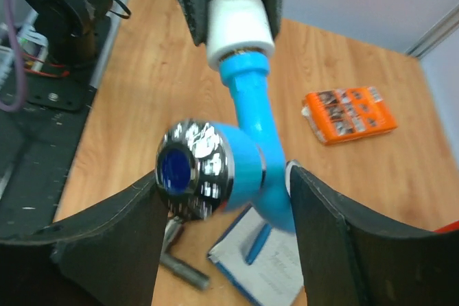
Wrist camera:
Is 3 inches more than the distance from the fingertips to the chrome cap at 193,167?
yes

